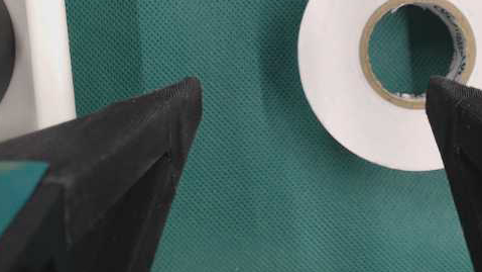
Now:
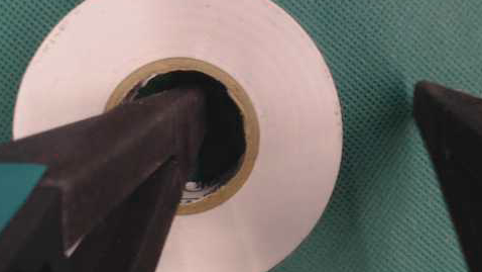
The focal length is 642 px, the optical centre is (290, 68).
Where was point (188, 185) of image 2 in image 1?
[404, 96]
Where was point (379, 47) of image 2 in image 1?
out of view
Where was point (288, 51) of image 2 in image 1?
out of view
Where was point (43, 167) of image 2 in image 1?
on the gripper
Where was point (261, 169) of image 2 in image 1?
[475, 79]
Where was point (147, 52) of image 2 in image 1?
out of view
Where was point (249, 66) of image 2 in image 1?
[472, 2]
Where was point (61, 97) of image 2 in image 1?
[335, 15]
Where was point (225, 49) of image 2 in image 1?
out of view
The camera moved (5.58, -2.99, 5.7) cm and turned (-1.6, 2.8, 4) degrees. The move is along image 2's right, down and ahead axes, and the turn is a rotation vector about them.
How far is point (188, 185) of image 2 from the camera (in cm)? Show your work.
Match in image 1: (404, 96)
Lens distortion: small
Corrected for the turn = (404, 96) rotated by (1.6, -2.8, -4) degrees = (373, 71)
Parallax in x = 373 - 188 = 185 px
Pixels from centre = 373 - 290 = 83 px
Depth = (focal length * move right - pixels from centre * move ahead) / parallax = (642 * 5.58 - 83 * 5.7) / 185 = (3582.36 - 473.1) / 185 = 3109.26 / 185 = 16.8 cm
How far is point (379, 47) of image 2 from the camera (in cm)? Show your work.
Match in image 1: out of view, so can't triangulate
Estimated depth ≈ 16.9 cm
